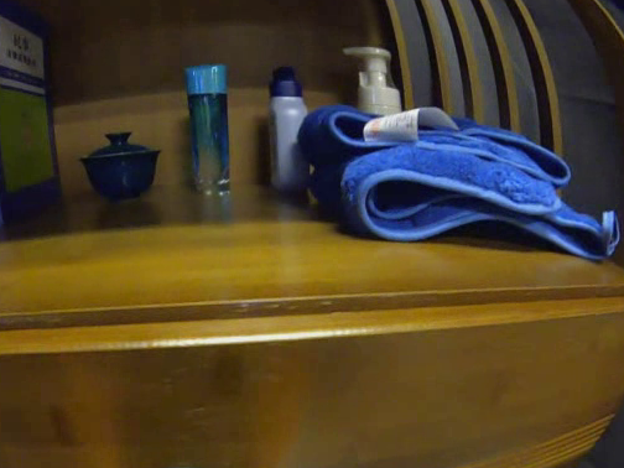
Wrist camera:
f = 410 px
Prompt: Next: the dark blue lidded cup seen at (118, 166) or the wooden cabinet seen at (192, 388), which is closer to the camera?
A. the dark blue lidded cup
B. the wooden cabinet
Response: B

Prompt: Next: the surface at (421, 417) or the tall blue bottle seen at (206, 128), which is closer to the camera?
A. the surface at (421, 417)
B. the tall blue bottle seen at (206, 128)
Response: A

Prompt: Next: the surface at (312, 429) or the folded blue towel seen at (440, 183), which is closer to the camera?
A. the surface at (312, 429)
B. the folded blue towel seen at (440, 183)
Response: A

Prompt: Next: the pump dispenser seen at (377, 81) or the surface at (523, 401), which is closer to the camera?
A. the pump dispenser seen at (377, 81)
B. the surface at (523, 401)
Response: B

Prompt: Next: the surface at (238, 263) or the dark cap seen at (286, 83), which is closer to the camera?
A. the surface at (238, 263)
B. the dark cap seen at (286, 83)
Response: A

